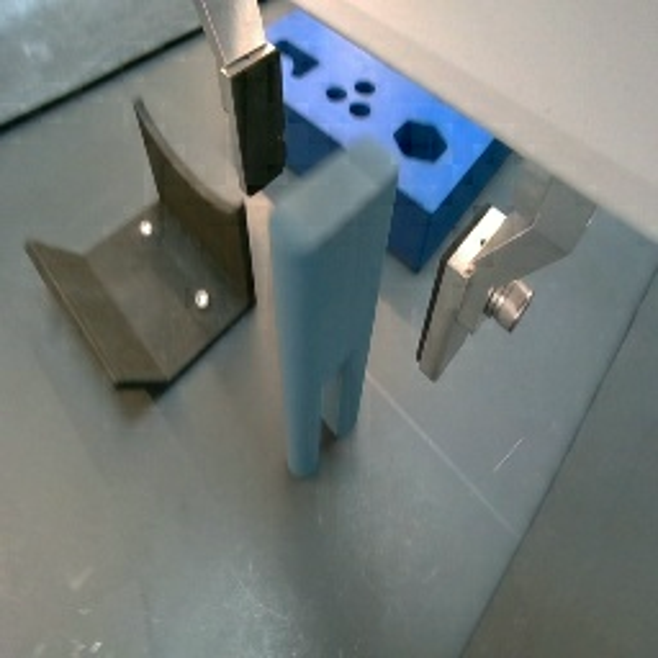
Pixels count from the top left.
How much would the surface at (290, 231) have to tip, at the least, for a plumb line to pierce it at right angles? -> Around 1 deg
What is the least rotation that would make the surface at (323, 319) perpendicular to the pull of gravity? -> Around 89 deg
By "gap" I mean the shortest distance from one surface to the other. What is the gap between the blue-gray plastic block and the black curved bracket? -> Around 8.0 centimetres
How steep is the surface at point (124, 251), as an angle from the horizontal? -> Around 0 deg
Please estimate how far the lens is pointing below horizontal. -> Around 54 deg
